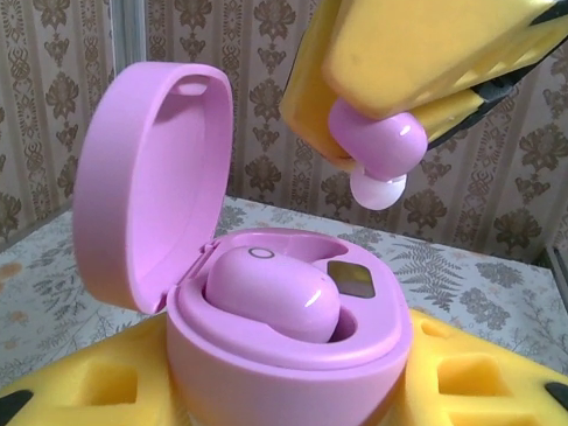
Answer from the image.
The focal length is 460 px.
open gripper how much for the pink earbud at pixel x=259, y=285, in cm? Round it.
1
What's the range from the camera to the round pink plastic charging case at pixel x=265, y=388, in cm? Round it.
6
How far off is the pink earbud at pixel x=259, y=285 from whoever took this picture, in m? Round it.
0.07
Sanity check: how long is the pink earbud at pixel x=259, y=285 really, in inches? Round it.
1
